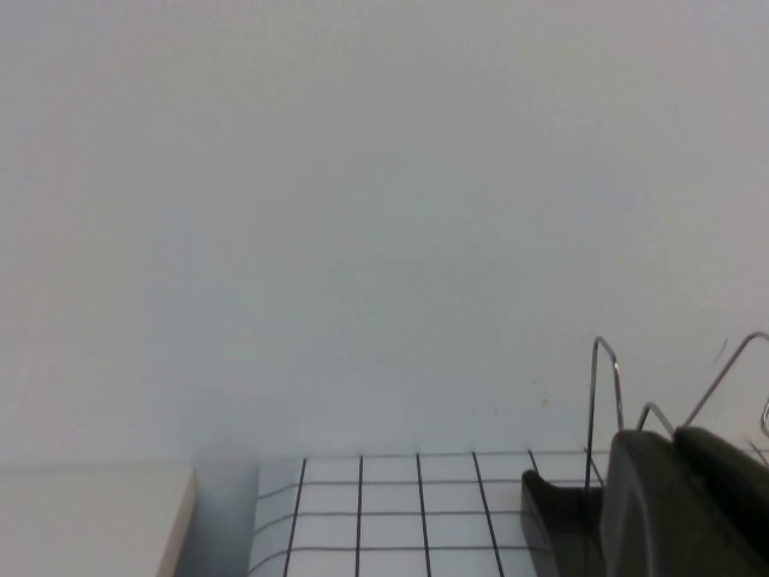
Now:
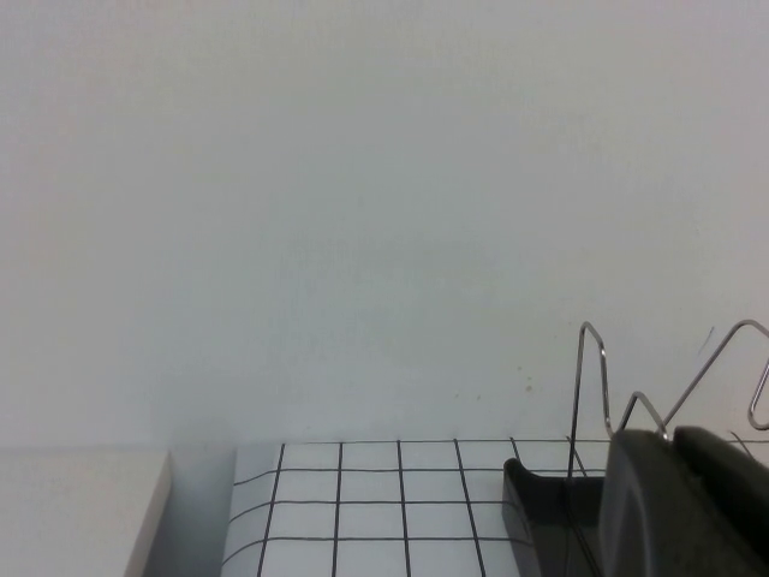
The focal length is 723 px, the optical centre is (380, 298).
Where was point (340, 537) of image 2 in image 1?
[362, 548]
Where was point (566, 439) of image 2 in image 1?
[583, 450]
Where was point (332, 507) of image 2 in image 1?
[353, 519]
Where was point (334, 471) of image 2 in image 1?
[355, 484]
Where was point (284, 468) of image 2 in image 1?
[306, 481]
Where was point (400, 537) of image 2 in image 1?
[421, 547]
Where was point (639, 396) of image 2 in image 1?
[652, 406]
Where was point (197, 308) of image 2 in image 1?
[222, 326]
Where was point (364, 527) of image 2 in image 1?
[385, 537]
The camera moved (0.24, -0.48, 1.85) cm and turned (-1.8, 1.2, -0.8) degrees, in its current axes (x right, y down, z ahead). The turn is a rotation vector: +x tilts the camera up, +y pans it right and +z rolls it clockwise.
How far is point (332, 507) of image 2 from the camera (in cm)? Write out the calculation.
In image 1: (353, 519)
Lens distortion: small
Without the rotation = (353, 519) rotated by (1.8, -1.2, 0.8) degrees = (335, 494)
Shift in y = 494 - 507 = -13 px
Pixels from centre = 494 - 298 = 196 px
Depth = (focal length * move down - pixels from centre * move ahead) / shift = (723 * (-0.48) - 196 * 1.85) / (-13) = (-347.04 - 362.6) / (-13) = -709.64 / (-13) = 54.6 cm
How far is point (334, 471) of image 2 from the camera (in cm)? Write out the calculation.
In image 1: (355, 484)
Lens distortion: small
Without the rotation = (355, 484) rotated by (1.8, -1.2, 0.8) degrees = (338, 460)
Shift in y = 460 - 471 = -11 px
Pixels from centre = 460 - 298 = 162 px
Depth = (focal length * move down - pixels from centre * move ahead) / shift = (723 * (-0.48) - 162 * 1.85) / (-11) = (-347.04 - 299.7) / (-11) = -646.74 / (-11) = 58.8 cm
